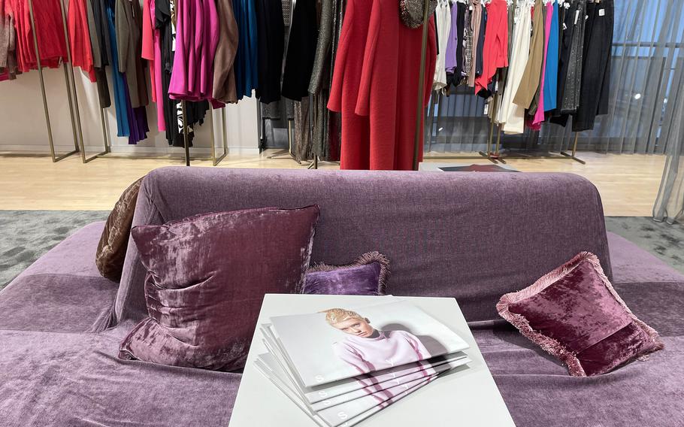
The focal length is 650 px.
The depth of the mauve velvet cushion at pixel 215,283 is 5 feet.
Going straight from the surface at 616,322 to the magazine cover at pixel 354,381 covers 3 feet.
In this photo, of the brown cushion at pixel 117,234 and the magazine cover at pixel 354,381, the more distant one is the brown cushion.
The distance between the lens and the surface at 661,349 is 6 feet.
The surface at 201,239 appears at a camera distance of 5 feet.
